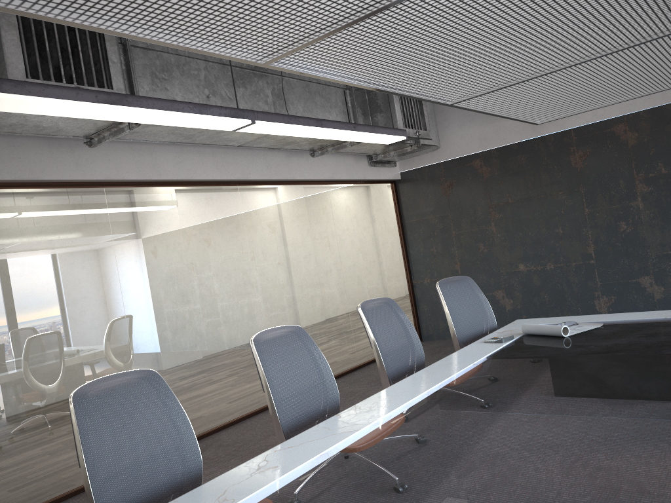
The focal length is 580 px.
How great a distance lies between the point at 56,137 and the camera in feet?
15.1

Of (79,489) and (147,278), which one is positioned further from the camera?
(147,278)

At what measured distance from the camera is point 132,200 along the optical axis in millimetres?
5203

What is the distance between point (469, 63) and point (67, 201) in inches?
136

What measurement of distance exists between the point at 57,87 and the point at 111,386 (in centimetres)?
151

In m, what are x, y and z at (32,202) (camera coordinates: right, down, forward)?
(-2.36, -0.38, 4.52)

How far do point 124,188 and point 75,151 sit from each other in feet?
1.83

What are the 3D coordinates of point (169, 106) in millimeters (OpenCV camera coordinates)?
(-956, -836, 3345)

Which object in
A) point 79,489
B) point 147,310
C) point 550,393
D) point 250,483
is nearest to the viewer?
point 250,483

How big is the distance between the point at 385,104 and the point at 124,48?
3040 mm

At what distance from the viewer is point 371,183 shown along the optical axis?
8.23 meters

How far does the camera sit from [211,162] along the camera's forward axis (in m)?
5.82

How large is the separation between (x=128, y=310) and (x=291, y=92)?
8.11 feet

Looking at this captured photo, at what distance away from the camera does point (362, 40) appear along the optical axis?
7.51 feet

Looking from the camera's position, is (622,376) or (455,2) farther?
(622,376)

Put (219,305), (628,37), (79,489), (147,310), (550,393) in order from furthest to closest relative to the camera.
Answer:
(219,305)
(147,310)
(79,489)
(628,37)
(550,393)

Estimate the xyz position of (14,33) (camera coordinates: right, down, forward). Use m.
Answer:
(-1.73, -1.17, 3.13)

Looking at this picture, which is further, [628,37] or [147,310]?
[147,310]

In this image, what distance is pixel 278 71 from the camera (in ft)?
17.5

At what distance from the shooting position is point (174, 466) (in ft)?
7.69

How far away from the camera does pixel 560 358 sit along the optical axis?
313 cm

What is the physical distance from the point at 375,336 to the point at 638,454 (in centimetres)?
196

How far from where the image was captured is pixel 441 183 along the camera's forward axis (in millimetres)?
8239
